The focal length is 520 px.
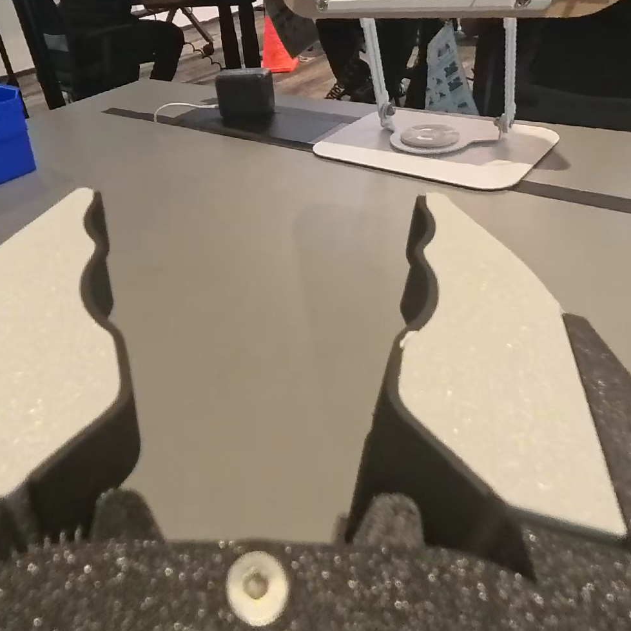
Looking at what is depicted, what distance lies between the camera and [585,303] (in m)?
0.353

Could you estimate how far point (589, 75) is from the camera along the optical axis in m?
1.037

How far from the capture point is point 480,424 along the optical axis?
7.6cm

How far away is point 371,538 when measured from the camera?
0.205 ft

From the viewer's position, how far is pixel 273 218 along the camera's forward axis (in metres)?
0.468

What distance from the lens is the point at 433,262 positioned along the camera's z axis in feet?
0.335

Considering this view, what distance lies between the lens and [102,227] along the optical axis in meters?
0.112

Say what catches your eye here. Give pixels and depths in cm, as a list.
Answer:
- grey table (245,280): 39.4 cm
- white stand (439,140): 54.4 cm
- small black cube (243,94): 67.1 cm

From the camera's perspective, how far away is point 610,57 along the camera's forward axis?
3.249 ft
